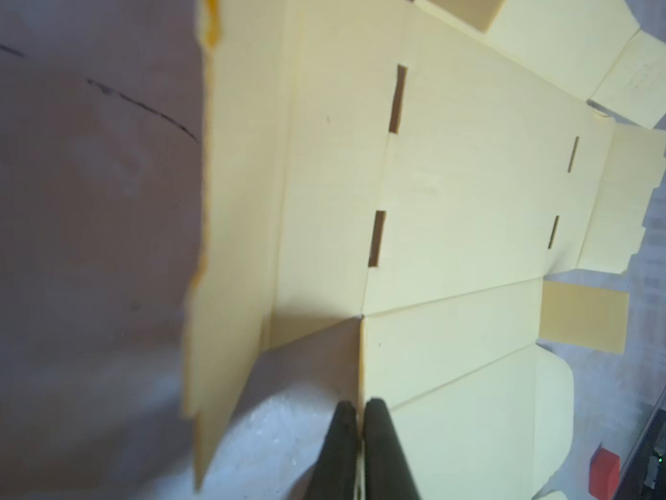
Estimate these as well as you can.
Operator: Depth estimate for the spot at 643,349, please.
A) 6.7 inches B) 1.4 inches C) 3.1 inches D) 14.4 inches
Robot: D
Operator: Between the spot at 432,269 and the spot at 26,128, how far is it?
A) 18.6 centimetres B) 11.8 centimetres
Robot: B
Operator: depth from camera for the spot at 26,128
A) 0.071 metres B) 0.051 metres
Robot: A
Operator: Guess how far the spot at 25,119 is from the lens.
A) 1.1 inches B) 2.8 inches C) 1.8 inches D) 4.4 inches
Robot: B
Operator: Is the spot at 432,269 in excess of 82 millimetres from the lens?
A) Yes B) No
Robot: A
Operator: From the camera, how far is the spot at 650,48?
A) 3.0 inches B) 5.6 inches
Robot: B
